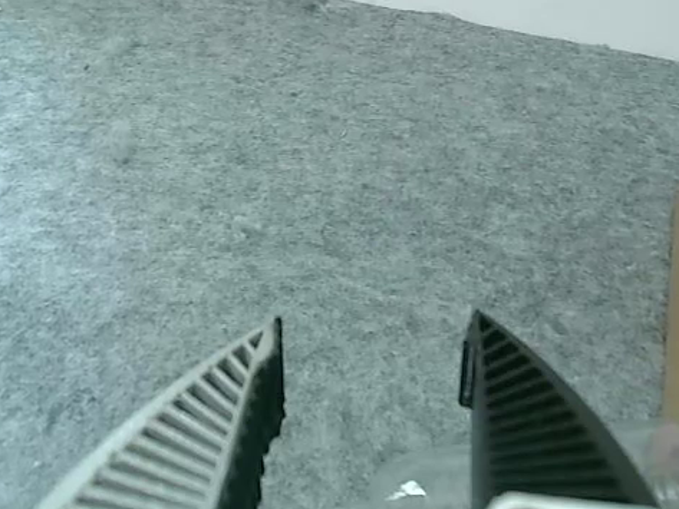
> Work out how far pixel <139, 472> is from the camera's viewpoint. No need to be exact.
9 cm
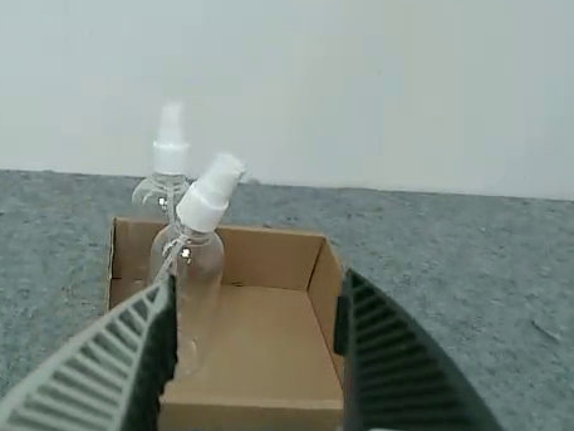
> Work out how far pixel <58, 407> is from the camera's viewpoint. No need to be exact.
9 cm
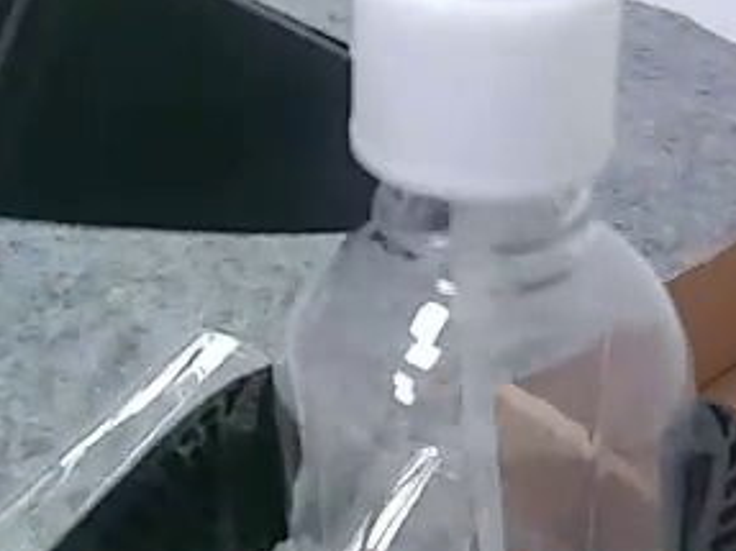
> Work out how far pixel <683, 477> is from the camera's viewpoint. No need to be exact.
12 cm
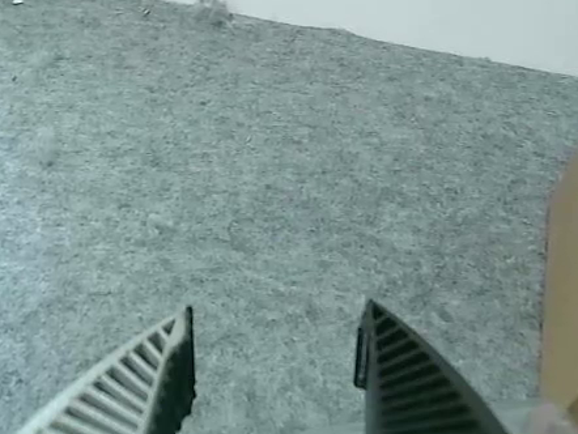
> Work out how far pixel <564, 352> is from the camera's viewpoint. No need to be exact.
23 cm
